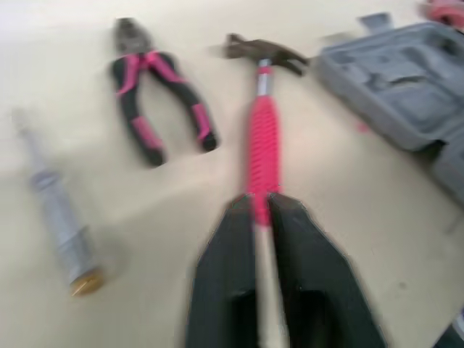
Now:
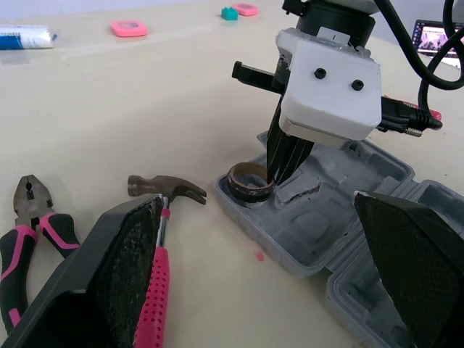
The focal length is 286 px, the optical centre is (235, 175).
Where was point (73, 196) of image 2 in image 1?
[169, 46]
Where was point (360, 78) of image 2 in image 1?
out of view
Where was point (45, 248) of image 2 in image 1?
[149, 81]
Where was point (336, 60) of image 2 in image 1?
out of view
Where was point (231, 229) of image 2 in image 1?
[332, 100]
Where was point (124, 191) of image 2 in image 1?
[219, 51]
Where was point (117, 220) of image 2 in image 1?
on the gripper
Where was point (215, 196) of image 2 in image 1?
[315, 69]
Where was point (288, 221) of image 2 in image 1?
[392, 101]
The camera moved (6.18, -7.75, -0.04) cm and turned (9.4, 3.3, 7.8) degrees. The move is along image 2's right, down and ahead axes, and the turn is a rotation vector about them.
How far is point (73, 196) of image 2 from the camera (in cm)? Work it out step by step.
Match in image 1: (169, 46)
Lens distortion: small
Without the rotation = (169, 46) rotated by (-9.4, -3.3, -7.8) degrees = (142, 108)
Parallax in y = 108 - 196 = -88 px
Pixels from centre = 108 - 175 = -67 px
Depth = (focal length * move down - pixels from centre * move ahead) / parallax = (286 * (-7.75) - (-67) * (-0.04)) / (-88) = (-2216.5 - 2.68) / (-88) = -2219.18 / (-88) = 25.2 cm
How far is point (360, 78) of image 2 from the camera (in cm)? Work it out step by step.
Match in image 1: out of view, so can't triangulate
Estimated depth ~ 13.5 cm
